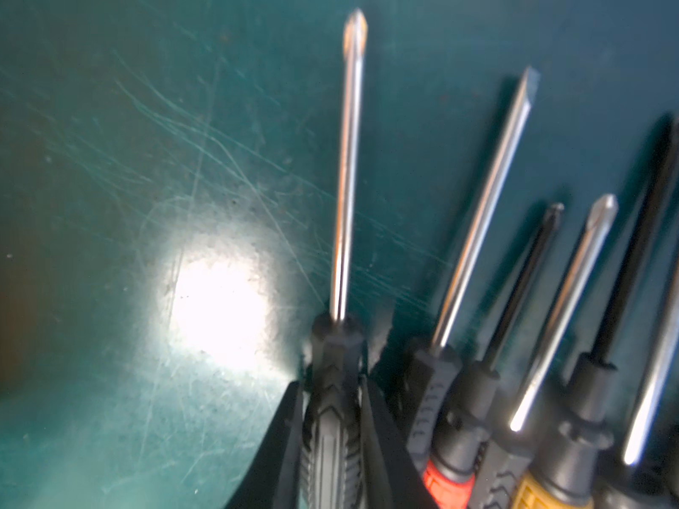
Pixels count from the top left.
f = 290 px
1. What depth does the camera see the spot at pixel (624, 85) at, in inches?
approximately 3 inches
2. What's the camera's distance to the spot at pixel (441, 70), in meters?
approximately 0.07 meters
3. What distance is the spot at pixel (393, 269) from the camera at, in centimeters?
approximately 9 centimeters
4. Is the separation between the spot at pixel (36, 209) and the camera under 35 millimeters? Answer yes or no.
no
